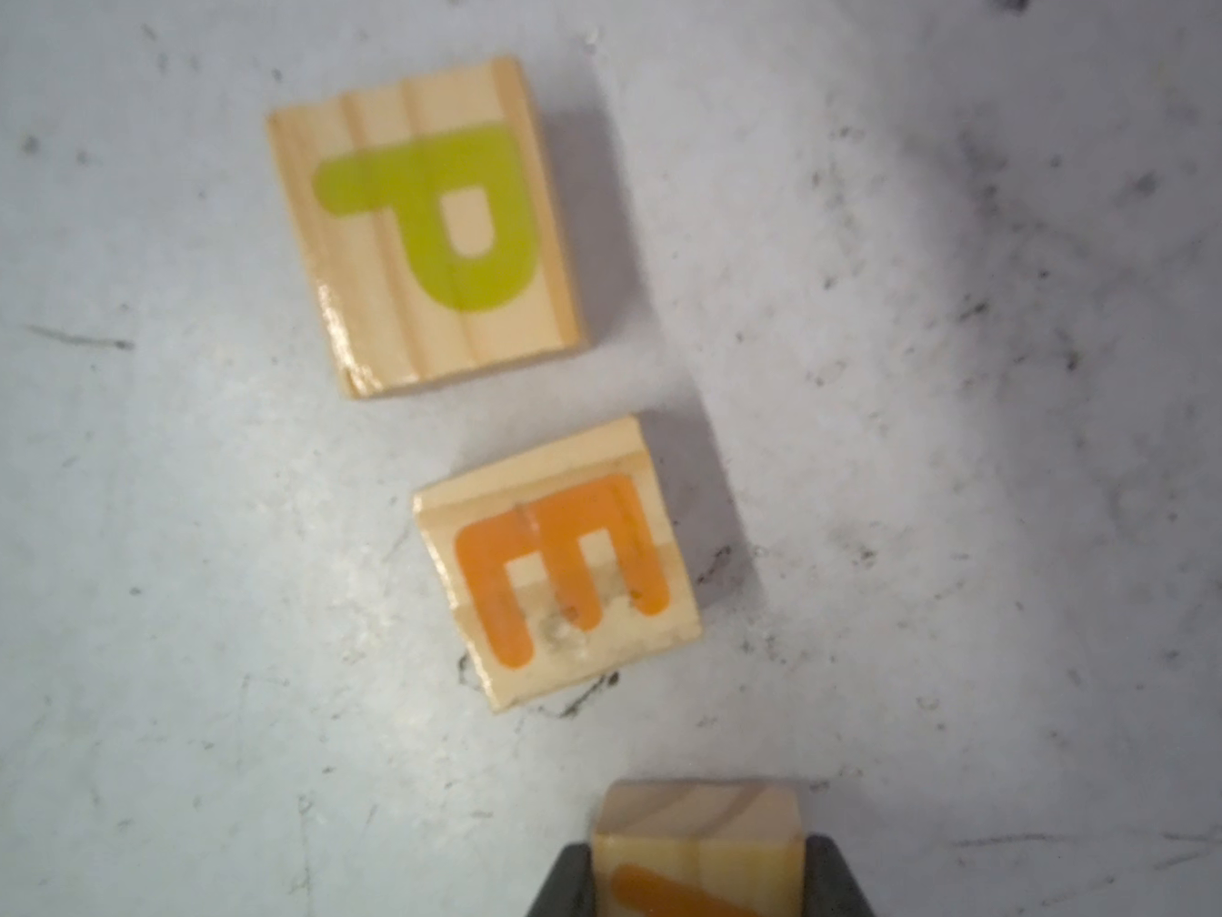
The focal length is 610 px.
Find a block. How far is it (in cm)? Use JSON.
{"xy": [412, 166], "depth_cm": 6.9}
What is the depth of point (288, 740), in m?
0.095
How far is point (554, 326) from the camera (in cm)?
7.2
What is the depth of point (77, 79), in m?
0.078
